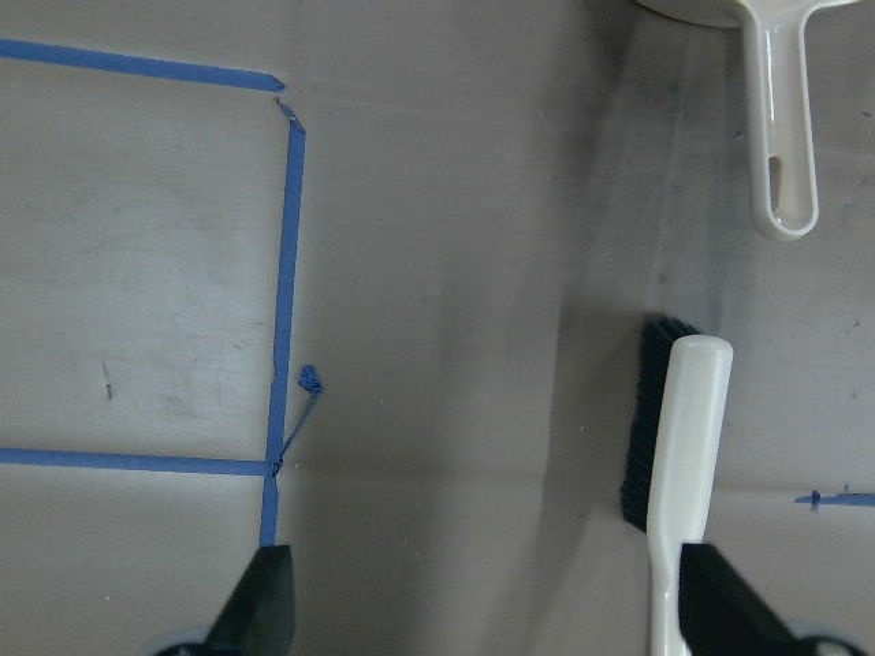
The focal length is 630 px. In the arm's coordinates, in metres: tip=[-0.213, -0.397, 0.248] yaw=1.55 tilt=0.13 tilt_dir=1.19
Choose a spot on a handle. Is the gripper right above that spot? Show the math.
Handle: at (697, 379)
Going straight down, the gripper lands at: (412, 360)
Offset right in the image ≈ 0.166 m
Offset up in the image ≈ -0.006 m
Image right, in the arm's axes = (cos(yaw), sin(yaw)) = (cos(1.55), sin(1.55)) = (0.021, 1.000)
Image up, in the arm's axes = (-sin(yaw), cos(yaw)) = (-1.000, 0.021)
Move = offset right × image right + offset up × image up = 0.166 × (0.021, 1.000) + (-0.006) × (-1.000, 0.021) = (0.009, 0.166) m
New position = tip + move = (-0.213, -0.397) + (0.009, 0.166) = (-0.204, -0.231) m
Distance to move = √(0.009² + 0.166²) = 0.166 m
Lined up (within 0.02 m)? 0.166 ≥ 0.02, so no
